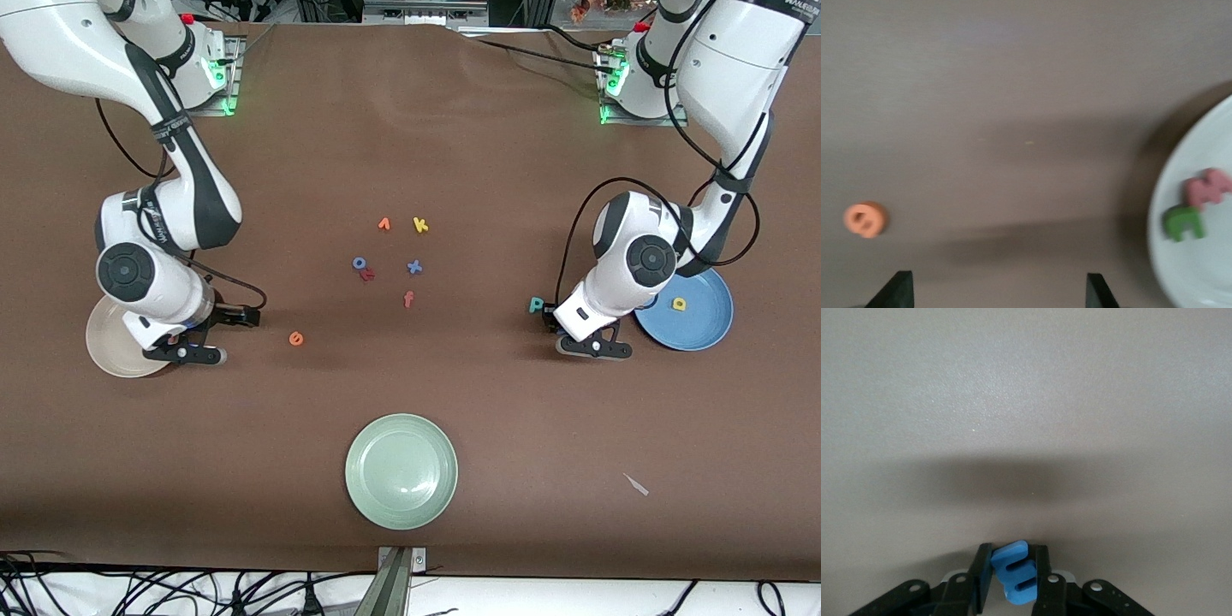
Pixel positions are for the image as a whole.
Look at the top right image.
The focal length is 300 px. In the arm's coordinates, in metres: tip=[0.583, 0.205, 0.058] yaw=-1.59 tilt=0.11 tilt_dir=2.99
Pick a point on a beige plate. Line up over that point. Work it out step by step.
Beige plate: pixel (1226, 270)
Going straight down, the gripper lands at: (1007, 232)
Gap right in the picture ≈ 0.170 m
Gap up in the picture ≈ -0.032 m
Picture right, in the arm's axes = (cos(yaw), sin(yaw)) = (cos(-1.59), sin(-1.59)) = (-0.019, -1.000)
Picture up, in the arm's axes = (-sin(yaw), cos(yaw)) = (1.000, -0.019)
Move = gap right × picture right + gap up × picture up = 0.170 × (-0.019, -1.000) + (-0.032) × (1.000, -0.019) = (-0.035, -0.169) m
New position = tip + move = (0.583, 0.205) + (-0.035, -0.169) = (0.548, 0.036) m
Distance to move = √((-0.035)² + (-0.169)²) = 0.173 m
Lined up to begin with (within 0.02 m)? 0.173 ≥ 0.02, so no
